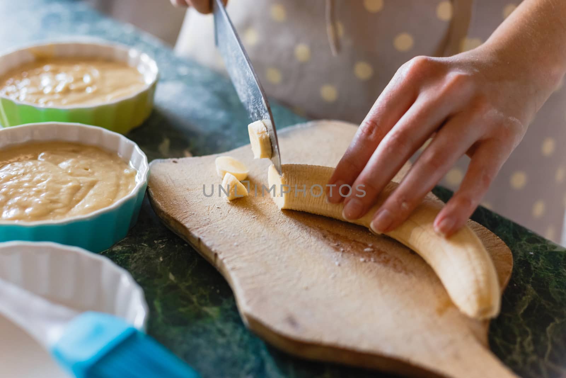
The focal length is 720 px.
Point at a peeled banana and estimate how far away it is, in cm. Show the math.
Pixel: (414, 234)
Edge pixels: (271, 166), (500, 292)
Size in pixels = sqrt((500 - 271)^2 + (292 - 166)^2) = 261 px
True size: about 14.5 cm
Distance from the camera = focal length * true size / size in pixels = 720 * 14.5 / 261 = 40.0 cm
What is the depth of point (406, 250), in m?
0.421
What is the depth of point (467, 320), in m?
0.375
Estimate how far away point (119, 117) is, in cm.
52.0
